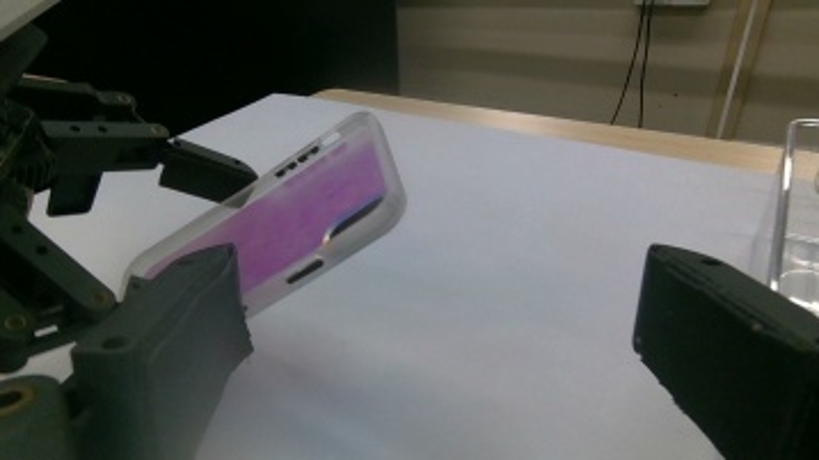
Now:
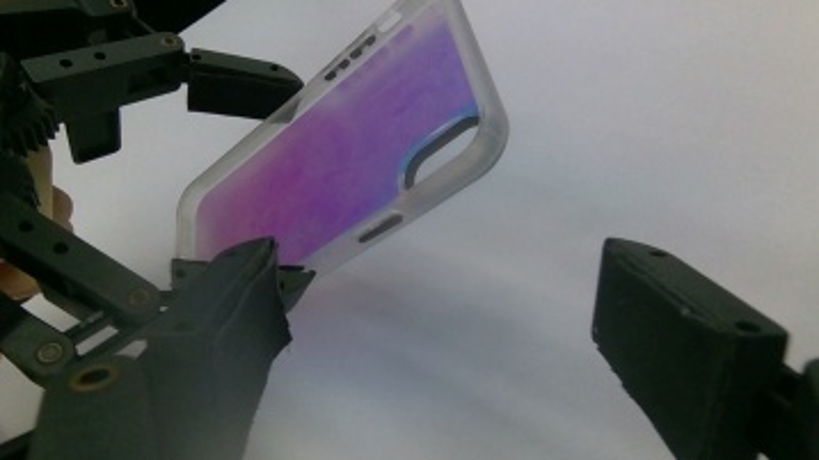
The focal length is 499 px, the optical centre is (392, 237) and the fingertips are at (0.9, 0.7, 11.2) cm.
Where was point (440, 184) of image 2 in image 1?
[355, 238]
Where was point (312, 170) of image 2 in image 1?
[255, 240]
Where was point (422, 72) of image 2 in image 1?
[350, 171]
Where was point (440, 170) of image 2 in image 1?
[355, 227]
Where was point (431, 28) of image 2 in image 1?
[360, 145]
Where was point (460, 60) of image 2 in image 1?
[379, 164]
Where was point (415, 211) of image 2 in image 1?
[334, 259]
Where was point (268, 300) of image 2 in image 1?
[225, 308]
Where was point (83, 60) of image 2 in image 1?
[88, 129]
